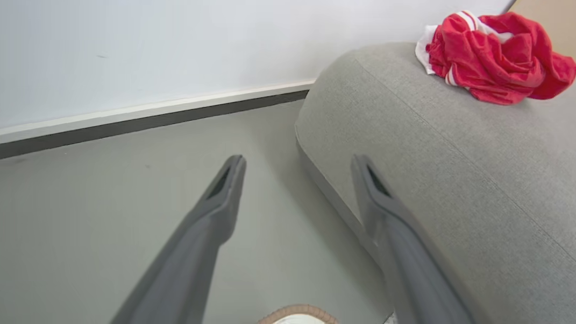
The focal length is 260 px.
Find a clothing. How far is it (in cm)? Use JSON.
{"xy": [494, 58], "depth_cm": 40.0}
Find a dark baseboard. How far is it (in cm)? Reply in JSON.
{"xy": [134, 122], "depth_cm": 59.6}
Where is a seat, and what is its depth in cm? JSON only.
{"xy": [457, 163], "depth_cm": 36.3}
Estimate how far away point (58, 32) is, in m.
0.398
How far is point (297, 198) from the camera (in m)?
0.627
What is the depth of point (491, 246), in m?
0.335
